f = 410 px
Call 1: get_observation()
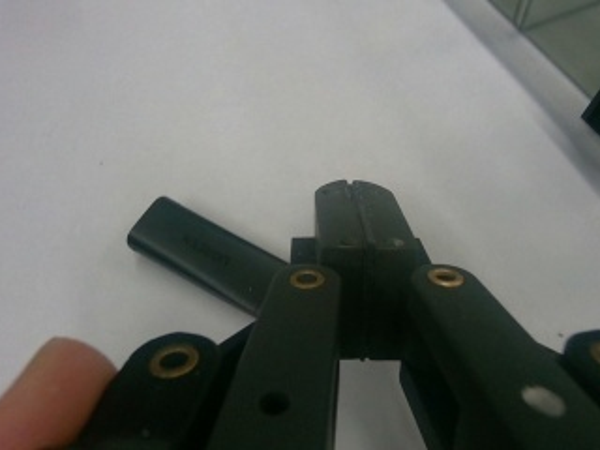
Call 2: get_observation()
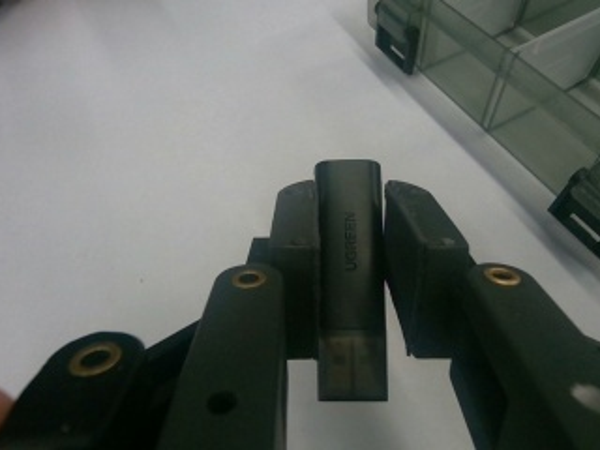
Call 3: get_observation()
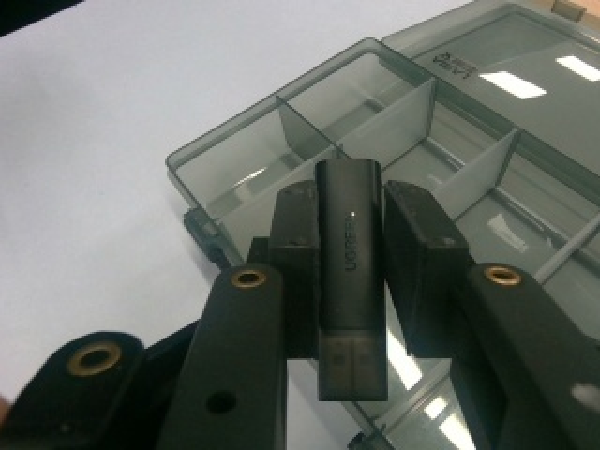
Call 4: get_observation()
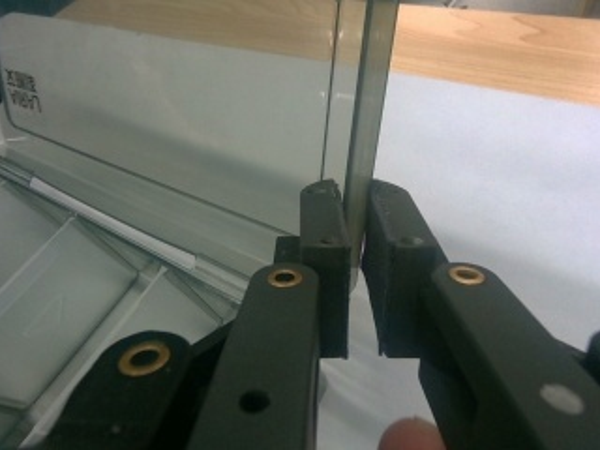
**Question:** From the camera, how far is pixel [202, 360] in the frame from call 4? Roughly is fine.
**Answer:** Pixel [202, 360] in the frame from call 4 appears at a camera distance of 6 centimetres.

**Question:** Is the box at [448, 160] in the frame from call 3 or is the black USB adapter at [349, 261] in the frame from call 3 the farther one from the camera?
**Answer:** Of the box at [448, 160] in the frame from call 3 and the black USB adapter at [349, 261] in the frame from call 3, the one sitting further away is the box.

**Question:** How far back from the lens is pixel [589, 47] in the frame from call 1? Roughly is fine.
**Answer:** Along the camera's viewing axis, pixel [589, 47] in the frame from call 1 is 11 centimetres out.

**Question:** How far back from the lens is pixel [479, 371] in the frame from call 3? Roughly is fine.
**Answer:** The distance from the camera to pixel [479, 371] in the frame from call 3 comes out to 6 centimetres.

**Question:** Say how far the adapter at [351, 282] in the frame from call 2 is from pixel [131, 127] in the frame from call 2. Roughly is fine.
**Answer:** A string stretched from the adapter at [351, 282] in the frame from call 2 to pixel [131, 127] in the frame from call 2 would measure 16 centimetres.

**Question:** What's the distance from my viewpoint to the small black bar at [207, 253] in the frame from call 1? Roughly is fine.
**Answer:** The distance from the camera to the small black bar at [207, 253] in the frame from call 1 comes out to 11 centimetres.

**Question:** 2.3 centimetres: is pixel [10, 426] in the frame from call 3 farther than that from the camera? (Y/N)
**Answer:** Y

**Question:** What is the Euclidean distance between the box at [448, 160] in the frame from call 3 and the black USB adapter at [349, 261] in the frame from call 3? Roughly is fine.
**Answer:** Taking depth into account, the box at [448, 160] in the frame from call 3 and the black USB adapter at [349, 261] in the frame from call 3 are 15 centimetres apart.

